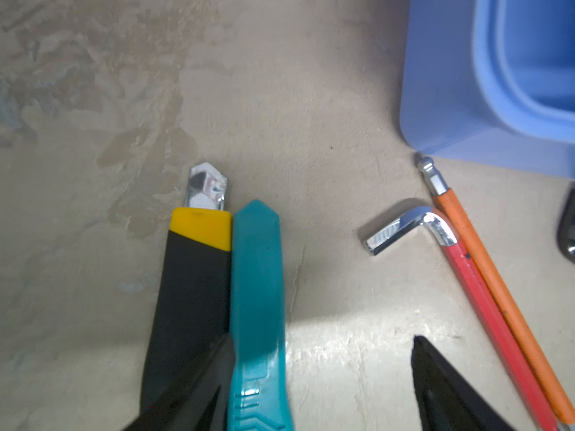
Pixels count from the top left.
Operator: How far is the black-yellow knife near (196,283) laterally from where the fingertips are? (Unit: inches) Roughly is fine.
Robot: 2 in left
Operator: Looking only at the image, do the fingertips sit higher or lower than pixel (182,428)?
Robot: higher
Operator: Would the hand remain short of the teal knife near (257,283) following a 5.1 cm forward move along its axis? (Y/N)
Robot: N
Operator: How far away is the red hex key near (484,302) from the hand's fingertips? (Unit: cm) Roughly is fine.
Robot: around 11 cm
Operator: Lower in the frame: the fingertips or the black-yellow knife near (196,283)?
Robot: the fingertips
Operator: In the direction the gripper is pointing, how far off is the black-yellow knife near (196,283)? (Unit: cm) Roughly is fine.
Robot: around 3 cm
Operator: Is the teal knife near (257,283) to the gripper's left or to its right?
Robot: left
